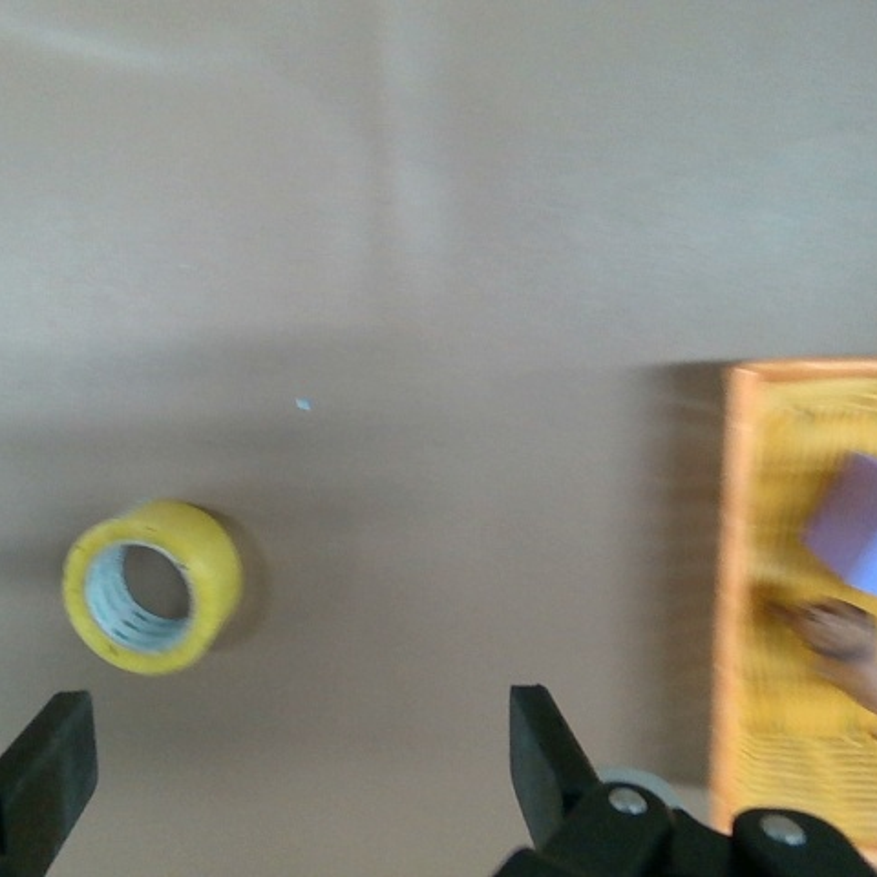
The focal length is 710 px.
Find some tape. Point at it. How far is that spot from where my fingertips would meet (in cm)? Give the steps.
Where the fingertips would meet: pixel (305, 698), depth: about 16.4 cm
Tape: pixel (137, 640), depth: about 45.1 cm
Ahead = object depth - fingertip depth = 45.1 - 16.4 = 28.7 cm
Right of the fingertips: about -12.6 cm
Down from the fingertips: about 6.8 cm
Total distance = sqrt(ahead^2 + right^2 + down^2) = sqrt(28.7^2 + (-12.6)^2 + 6.8^2) = 32.1 cm
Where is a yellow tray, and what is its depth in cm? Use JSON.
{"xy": [795, 744], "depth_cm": 44.2}
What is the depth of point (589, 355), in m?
0.43
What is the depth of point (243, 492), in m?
0.48
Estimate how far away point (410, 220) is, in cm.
43.2
